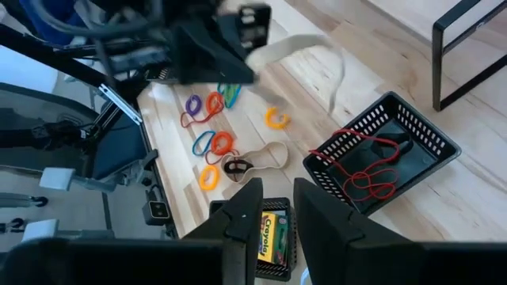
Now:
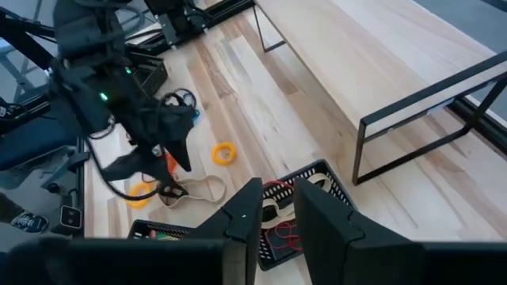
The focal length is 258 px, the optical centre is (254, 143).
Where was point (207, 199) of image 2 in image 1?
[272, 167]
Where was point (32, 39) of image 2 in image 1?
[80, 62]
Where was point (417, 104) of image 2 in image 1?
out of view
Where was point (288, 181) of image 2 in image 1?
[354, 127]
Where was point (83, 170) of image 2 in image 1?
[156, 167]
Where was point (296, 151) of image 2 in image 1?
[355, 92]
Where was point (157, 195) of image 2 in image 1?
[224, 174]
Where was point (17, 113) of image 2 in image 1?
[94, 132]
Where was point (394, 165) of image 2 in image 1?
[490, 72]
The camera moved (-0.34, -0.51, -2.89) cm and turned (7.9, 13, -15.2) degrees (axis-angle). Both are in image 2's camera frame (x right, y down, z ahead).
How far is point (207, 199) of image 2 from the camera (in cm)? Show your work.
Same point in image 1: (272, 167)
Lens distortion: small
With the camera's turn undone = (272, 167) rotated by (-7.9, -13, 15.2) degrees = (201, 200)
Disparity in x = 201 − 207 = -6 px, too small to triangulate
Estimated depth ≈ 48.1 cm
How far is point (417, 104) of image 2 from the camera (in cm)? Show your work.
Same point in image 1: out of view, so can't triangulate
Estimated depth ≈ 28.2 cm
